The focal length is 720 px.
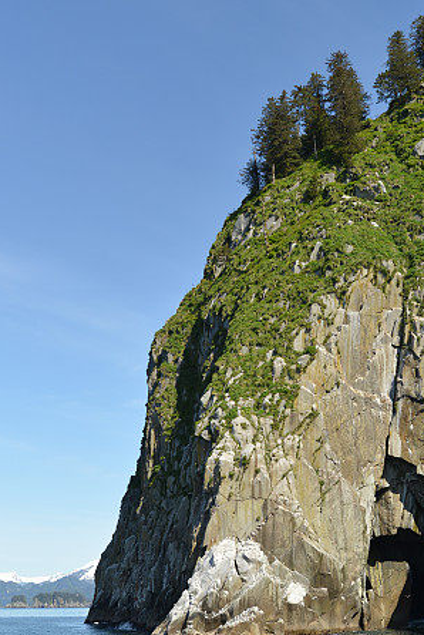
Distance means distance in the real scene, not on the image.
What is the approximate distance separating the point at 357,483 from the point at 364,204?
28841 mm

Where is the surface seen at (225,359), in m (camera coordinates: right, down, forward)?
(1.30, 3.79, 64.70)

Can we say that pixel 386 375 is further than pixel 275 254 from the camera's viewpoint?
No

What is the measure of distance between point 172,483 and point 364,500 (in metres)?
23.6

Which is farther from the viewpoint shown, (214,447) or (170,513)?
(170,513)

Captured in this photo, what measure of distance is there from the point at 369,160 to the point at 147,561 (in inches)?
1953

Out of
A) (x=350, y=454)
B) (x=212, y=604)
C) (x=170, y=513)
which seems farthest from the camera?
(x=170, y=513)

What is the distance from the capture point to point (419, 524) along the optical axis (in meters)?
60.4

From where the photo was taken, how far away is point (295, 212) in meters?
78.8

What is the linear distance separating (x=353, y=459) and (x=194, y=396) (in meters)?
25.4

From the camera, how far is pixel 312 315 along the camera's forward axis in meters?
63.0

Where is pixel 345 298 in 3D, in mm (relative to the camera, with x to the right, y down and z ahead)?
(11829, -1697, 62700)

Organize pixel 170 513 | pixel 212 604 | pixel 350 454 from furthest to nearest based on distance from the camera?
pixel 170 513
pixel 350 454
pixel 212 604

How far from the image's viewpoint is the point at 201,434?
61.3 metres

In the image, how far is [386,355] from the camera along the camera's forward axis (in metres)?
61.7

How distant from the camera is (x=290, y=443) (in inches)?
2258

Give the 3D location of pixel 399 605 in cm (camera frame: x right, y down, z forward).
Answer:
(1622, 2494, 6083)

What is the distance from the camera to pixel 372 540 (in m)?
60.1

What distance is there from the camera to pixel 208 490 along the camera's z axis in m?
56.4

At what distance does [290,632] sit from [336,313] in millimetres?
26045

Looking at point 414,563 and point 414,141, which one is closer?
point 414,563

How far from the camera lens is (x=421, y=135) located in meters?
77.6

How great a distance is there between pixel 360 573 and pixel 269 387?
650 inches
